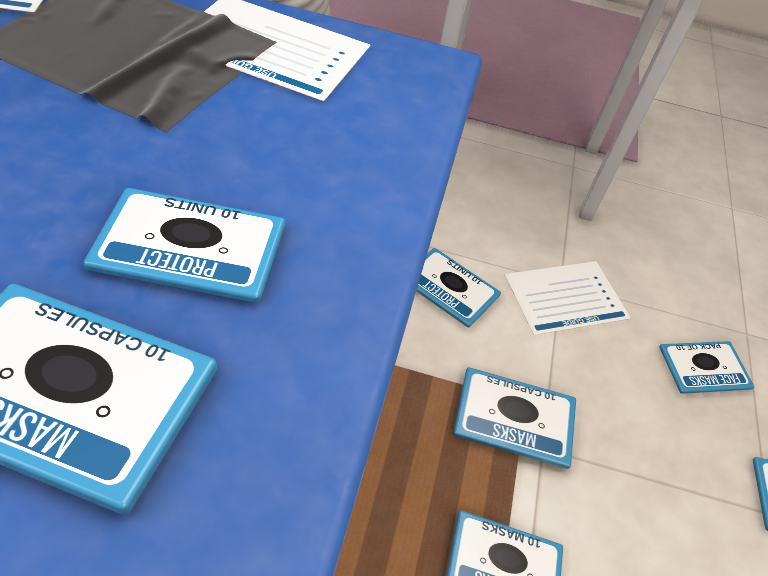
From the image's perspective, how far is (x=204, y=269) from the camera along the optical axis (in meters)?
0.782

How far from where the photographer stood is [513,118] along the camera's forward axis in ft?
7.441

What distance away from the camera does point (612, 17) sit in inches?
109.72

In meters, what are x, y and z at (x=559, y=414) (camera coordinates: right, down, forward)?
(0.393, 0.283, 1.556)

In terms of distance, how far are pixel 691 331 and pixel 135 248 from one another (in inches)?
58.53

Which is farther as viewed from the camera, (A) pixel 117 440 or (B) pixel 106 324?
(B) pixel 106 324

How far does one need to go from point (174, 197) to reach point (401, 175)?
0.986 ft

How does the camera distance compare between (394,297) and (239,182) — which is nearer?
(394,297)

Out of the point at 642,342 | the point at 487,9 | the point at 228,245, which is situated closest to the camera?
the point at 228,245

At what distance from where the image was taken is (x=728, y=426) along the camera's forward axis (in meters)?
1.628

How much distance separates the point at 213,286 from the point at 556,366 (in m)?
1.104

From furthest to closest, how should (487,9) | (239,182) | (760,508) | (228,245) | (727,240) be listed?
(487,9) → (727,240) → (760,508) → (239,182) → (228,245)

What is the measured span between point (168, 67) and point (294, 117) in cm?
21.2

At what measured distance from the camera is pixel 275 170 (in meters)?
0.923

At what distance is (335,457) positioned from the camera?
676mm

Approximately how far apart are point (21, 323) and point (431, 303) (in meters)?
1.153

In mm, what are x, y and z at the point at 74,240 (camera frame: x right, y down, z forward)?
(-358, -55, 804)

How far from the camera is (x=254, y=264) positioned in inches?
31.33

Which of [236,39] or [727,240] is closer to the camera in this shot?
[236,39]

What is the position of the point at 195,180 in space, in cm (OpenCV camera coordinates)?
(-24.2, -13.8, 89.2)

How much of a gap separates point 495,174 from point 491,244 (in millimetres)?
296

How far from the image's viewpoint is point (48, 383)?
0.662 meters

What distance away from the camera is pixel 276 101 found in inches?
40.04
